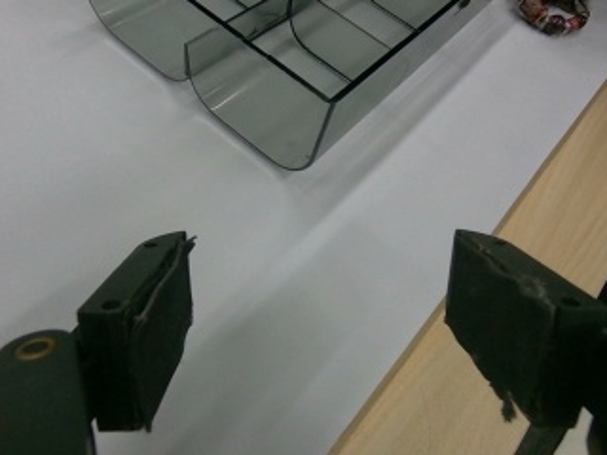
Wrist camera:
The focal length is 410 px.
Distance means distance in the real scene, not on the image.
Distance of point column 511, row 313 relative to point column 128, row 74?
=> 7 in
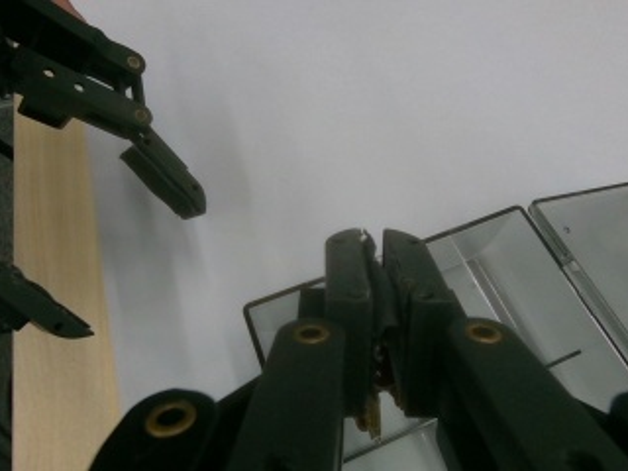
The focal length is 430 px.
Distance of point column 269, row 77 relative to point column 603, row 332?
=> 9 in
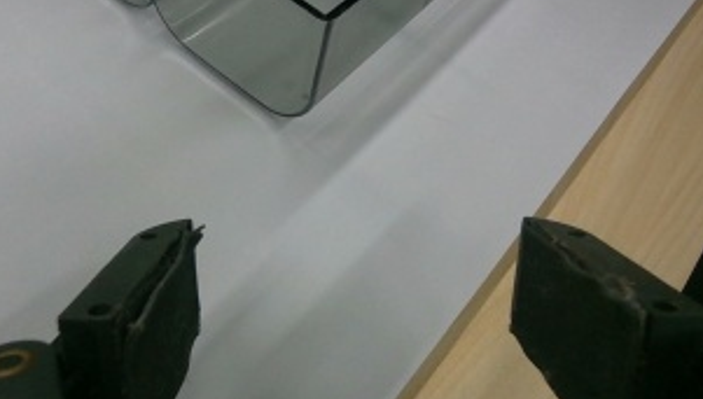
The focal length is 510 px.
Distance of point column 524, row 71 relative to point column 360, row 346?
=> 5 in
